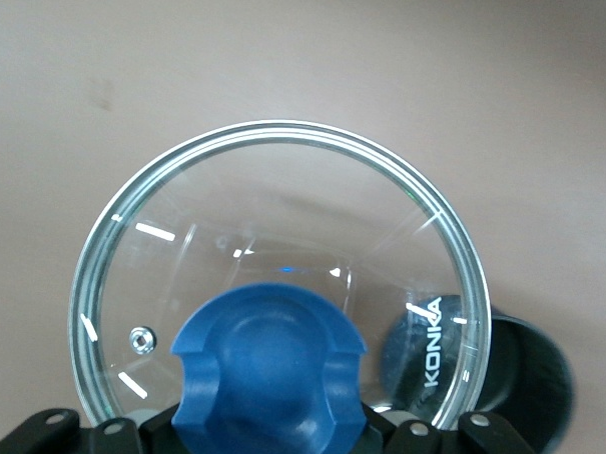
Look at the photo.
depth at point (x=28, y=403):
43 centimeters
depth at point (x=505, y=326):
40 centimeters
depth at point (x=257, y=87):
40 centimeters
